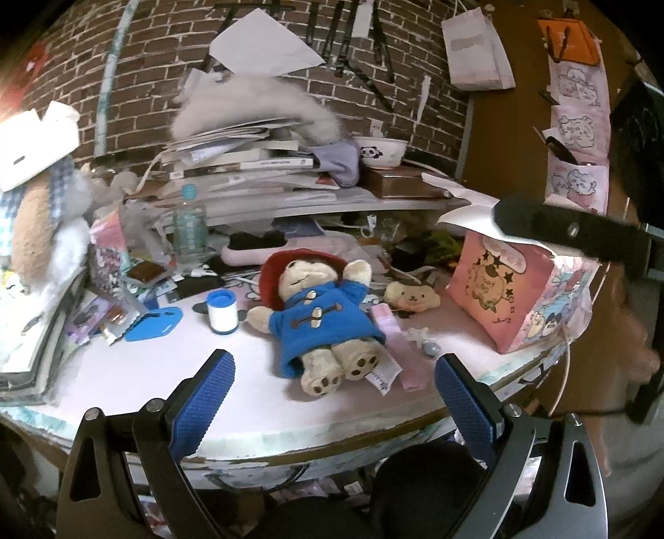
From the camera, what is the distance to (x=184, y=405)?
0.07 metres

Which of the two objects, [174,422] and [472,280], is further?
[472,280]

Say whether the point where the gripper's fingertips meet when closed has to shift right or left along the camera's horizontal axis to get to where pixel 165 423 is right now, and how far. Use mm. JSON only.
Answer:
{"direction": "left", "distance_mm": 51}

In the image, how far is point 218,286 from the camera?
294 millimetres

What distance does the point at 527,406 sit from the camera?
53.3cm

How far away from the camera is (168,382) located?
16.8 centimetres

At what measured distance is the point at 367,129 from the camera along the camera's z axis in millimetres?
663

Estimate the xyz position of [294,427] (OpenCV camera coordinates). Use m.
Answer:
(-0.027, 0.104, 0.162)

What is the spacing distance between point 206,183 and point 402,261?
33.7 cm

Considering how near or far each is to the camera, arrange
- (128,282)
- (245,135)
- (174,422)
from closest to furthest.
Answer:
(174,422) → (128,282) → (245,135)

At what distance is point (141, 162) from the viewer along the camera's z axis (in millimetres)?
505

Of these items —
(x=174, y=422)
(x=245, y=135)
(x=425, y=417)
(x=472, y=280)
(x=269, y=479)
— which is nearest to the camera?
(x=174, y=422)

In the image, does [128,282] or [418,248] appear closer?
[128,282]

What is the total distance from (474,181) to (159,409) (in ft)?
3.04

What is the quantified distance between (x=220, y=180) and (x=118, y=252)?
20.1 cm

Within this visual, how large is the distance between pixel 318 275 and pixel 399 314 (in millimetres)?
129

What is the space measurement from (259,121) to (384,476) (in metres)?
0.58

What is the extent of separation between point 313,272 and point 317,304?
0.100 feet

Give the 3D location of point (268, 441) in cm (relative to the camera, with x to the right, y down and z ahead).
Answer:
(-4.3, 11.0, 14.8)

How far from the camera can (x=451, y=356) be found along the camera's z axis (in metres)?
0.10

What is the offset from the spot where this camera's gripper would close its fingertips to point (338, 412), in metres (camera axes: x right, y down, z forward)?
(0.006, 0.065, 0.048)

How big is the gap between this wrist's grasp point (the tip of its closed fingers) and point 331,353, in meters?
0.05

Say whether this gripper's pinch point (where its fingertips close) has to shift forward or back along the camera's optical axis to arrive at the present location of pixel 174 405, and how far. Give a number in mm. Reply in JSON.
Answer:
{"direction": "back", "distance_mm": 64}

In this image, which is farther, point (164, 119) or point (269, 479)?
point (164, 119)

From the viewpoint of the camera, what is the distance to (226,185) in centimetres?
34.6

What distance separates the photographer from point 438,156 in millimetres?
770

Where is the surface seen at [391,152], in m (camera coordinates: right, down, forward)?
(0.111, -0.244, 0.426)
